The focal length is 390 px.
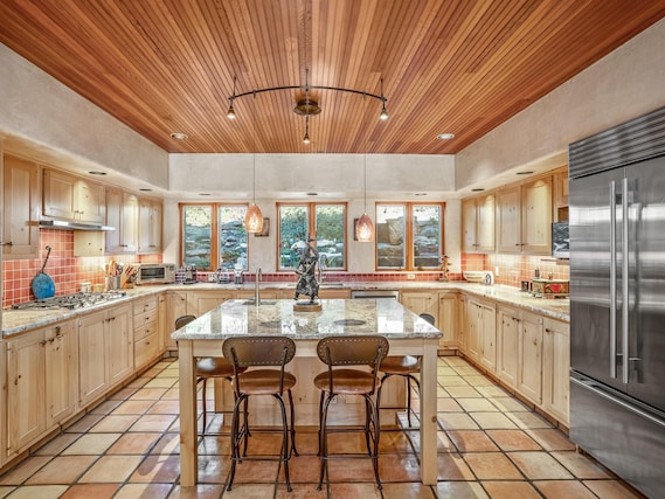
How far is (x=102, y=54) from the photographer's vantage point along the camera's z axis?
2.49 m

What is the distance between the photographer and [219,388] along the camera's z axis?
325cm

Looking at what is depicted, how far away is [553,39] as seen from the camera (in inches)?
95.0

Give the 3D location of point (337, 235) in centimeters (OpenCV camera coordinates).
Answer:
(7, -22, 621)

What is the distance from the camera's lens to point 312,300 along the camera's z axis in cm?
340

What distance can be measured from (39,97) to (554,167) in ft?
14.3

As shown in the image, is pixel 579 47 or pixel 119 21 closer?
pixel 119 21

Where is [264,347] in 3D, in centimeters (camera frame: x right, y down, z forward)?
(-40, 57, 227)

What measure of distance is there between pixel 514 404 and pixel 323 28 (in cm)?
358

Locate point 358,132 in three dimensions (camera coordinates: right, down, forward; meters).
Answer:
(0.28, -1.30, 4.37)

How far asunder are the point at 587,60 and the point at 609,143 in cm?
65

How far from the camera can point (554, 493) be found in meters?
2.40

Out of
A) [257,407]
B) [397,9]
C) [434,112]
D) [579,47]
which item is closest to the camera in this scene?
[397,9]

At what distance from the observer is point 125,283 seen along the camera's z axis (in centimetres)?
508

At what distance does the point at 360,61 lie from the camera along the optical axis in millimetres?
2666

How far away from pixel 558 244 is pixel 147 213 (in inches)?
196

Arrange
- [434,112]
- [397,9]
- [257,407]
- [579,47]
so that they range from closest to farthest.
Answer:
[397,9] < [579,47] < [257,407] < [434,112]

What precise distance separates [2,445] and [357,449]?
2.31 metres

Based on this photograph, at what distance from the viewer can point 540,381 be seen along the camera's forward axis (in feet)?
11.2

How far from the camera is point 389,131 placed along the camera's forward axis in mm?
4332

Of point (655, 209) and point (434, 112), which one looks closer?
point (655, 209)

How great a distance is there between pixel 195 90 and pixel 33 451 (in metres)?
2.95

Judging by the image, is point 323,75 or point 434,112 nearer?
point 323,75
